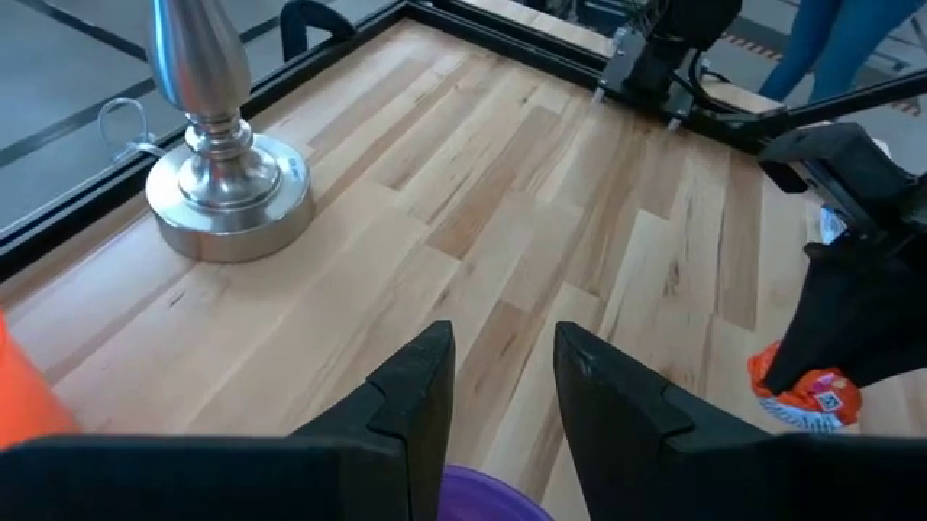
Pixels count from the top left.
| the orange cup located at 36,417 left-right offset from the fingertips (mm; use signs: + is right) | -226 |
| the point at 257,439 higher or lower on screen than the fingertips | lower |
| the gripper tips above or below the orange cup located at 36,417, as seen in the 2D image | above |
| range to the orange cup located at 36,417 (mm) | 233 |
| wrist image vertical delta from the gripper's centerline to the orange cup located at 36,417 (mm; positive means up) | -96 |
